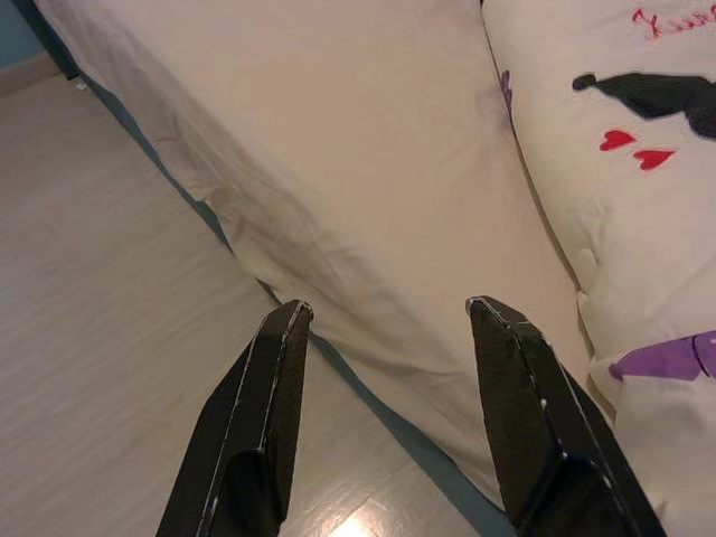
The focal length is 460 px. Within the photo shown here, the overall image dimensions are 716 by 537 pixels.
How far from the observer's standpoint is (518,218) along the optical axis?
411 millimetres

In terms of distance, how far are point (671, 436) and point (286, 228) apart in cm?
37.0

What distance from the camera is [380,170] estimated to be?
18.07 inches

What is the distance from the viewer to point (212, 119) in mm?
547

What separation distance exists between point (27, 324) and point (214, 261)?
0.387 meters

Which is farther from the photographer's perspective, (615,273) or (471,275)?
(471,275)

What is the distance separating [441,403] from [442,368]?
4.1 cm

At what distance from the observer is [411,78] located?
1.772 feet

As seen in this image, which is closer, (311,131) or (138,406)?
(311,131)

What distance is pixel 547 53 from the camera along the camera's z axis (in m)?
0.450

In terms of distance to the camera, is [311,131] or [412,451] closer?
[311,131]

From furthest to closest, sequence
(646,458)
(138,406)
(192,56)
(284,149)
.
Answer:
(138,406) → (192,56) → (284,149) → (646,458)

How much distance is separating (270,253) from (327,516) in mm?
395

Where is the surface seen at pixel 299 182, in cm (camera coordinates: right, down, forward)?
(-6.3, -9.0, 46.4)

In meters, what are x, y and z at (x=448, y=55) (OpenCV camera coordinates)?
(0.106, -0.267, 0.567)

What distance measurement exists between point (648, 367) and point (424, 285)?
6.67 inches

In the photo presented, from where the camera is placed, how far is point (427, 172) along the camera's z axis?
452 millimetres

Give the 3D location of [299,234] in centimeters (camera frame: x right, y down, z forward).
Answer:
(-6.4, -3.8, 47.4)

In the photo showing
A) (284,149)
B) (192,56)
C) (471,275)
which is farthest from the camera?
(192,56)

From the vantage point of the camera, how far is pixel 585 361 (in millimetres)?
326

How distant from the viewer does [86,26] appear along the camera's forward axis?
31.08 inches

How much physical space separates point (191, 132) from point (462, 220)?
388mm

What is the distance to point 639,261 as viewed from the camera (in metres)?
0.292
